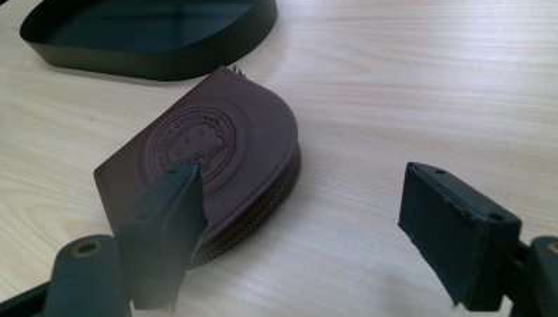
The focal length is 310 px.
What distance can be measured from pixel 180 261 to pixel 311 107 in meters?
0.148

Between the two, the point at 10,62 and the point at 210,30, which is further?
the point at 10,62

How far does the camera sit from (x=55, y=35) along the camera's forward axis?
1.186 ft

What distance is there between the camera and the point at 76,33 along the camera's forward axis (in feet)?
1.168

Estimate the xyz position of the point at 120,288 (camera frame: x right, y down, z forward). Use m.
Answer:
(-0.028, 0.022, 0.052)

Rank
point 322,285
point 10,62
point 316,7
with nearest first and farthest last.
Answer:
point 322,285, point 316,7, point 10,62

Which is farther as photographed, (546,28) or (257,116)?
(546,28)

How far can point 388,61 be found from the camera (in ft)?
0.698

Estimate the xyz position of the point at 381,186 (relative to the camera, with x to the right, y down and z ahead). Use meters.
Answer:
(0.053, 0.015, 0.159)

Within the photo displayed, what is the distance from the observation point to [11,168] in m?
0.233

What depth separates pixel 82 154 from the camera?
225 mm

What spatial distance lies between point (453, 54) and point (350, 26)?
81mm

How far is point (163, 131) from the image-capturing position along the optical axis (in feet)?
0.560

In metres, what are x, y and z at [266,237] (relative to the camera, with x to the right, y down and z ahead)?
(-0.007, 0.040, 0.157)

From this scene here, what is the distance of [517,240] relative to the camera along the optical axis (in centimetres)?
6.6

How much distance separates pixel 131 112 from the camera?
242 millimetres

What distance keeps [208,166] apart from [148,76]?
0.491ft

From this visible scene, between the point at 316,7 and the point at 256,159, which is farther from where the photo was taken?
the point at 316,7

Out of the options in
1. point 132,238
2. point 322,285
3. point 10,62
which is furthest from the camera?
point 10,62

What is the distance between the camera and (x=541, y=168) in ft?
0.482

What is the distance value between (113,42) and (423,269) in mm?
346

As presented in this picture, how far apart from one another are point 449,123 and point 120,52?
246 mm
